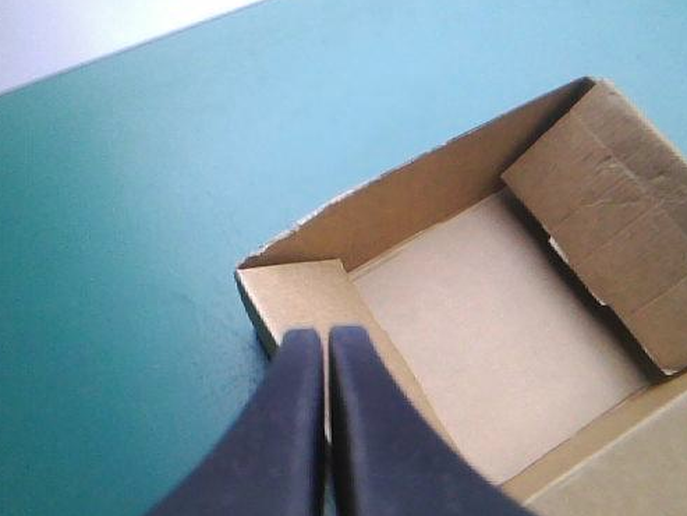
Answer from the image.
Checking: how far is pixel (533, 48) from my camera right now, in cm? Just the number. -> 61.8
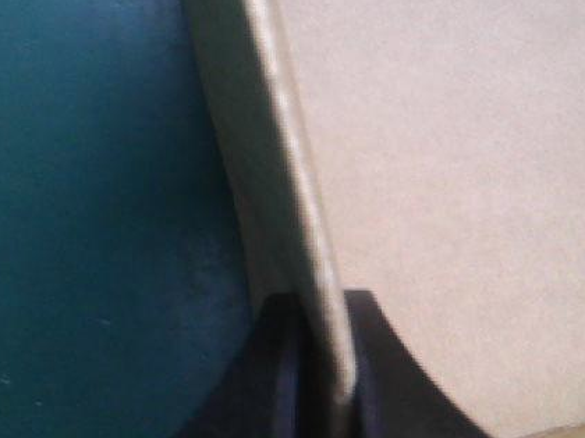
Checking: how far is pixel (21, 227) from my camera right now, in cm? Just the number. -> 17.2
